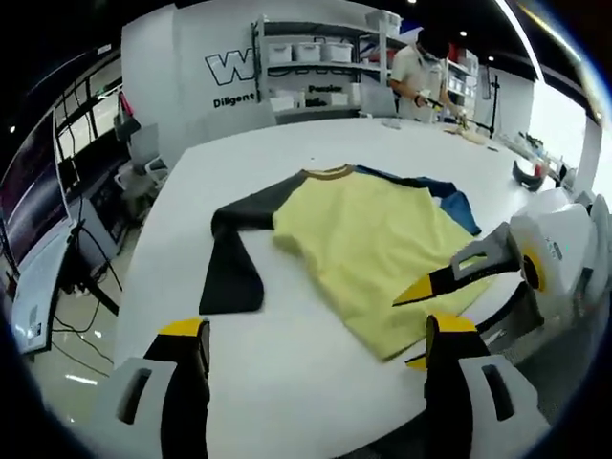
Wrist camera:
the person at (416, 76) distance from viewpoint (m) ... 0.974
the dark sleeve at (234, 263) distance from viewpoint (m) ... 0.270
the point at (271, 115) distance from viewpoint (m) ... 1.055
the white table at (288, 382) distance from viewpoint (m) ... 0.157
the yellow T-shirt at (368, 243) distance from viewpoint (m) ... 0.293
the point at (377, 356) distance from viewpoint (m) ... 0.171
